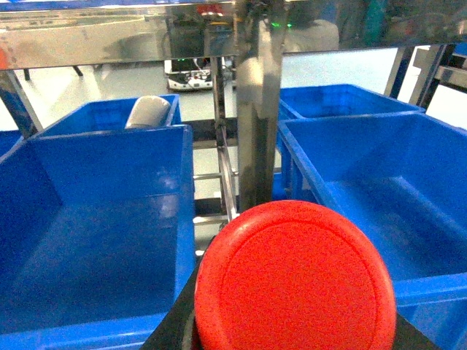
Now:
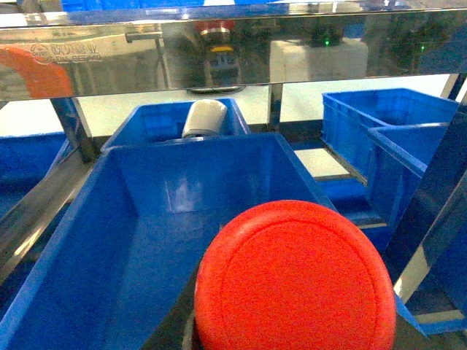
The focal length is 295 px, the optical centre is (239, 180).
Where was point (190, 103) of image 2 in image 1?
[136, 99]
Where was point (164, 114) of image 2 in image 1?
[113, 110]
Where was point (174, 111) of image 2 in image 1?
[123, 107]
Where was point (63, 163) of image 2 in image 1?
hidden
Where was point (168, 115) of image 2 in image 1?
[117, 111]
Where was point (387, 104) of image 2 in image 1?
[333, 99]
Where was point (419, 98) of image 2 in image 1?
[359, 93]
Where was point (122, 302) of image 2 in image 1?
[21, 279]
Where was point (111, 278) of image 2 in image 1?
[13, 258]
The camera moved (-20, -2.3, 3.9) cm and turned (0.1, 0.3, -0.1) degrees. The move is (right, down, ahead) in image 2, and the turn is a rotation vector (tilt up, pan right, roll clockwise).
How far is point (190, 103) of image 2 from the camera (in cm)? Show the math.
Match in image 1: (136, 99)
Lens distortion: small
Corrected for the turn = (136, 99) rotated by (-0.1, -0.3, 0.1) degrees = (134, 99)
Disparity in x = 134 - 190 = -56 px
Pixels from centre = 134 - 239 = -105 px
Depth = (focal length * move right - pixels from centre * move ahead) / disparity = (295 * (-20) - (-105) * 3.9) / (-56) = (-5900 - (-409.5)) / (-56) = -5490.5 / (-56) = 98.0 cm
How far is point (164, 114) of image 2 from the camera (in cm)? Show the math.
Match in image 1: (113, 110)
Lens distortion: small
Corrected for the turn = (113, 110) rotated by (-0.1, -0.3, 0.1) degrees = (111, 110)
Disparity in x = 111 - 164 = -53 px
Pixels from centre = 111 - 239 = -128 px
Depth = (focal length * move right - pixels from centre * move ahead) / disparity = (295 * (-20) - (-128) * 3.9) / (-53) = (-5900 - (-499.2)) / (-53) = -5400.8 / (-53) = 101.9 cm
